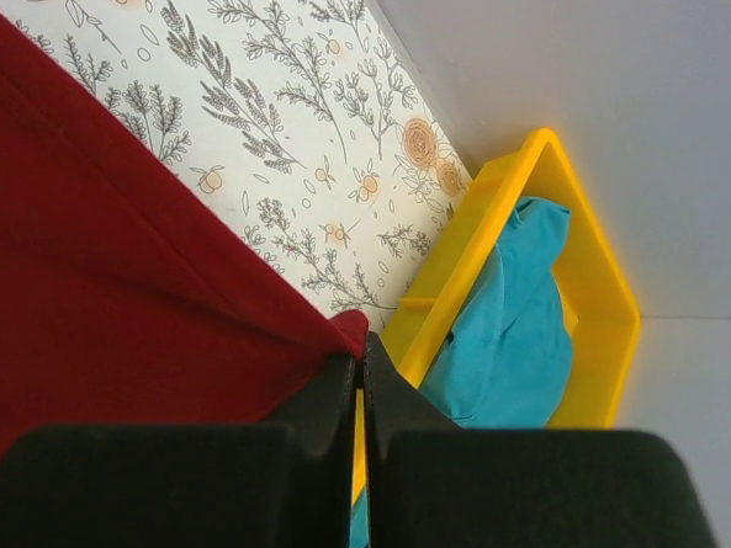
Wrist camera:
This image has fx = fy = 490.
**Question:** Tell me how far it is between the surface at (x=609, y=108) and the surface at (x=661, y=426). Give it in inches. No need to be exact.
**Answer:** roughly 11 in

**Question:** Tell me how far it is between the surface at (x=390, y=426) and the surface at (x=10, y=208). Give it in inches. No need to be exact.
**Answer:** roughly 6 in

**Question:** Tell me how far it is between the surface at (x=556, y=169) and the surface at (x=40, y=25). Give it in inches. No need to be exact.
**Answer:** roughly 14 in

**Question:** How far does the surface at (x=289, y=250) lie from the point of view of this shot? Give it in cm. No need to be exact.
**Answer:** roughly 29 cm

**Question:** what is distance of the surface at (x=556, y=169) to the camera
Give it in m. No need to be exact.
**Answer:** roughly 0.40 m

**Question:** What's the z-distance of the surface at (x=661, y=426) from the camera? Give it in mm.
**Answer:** roughly 413 mm

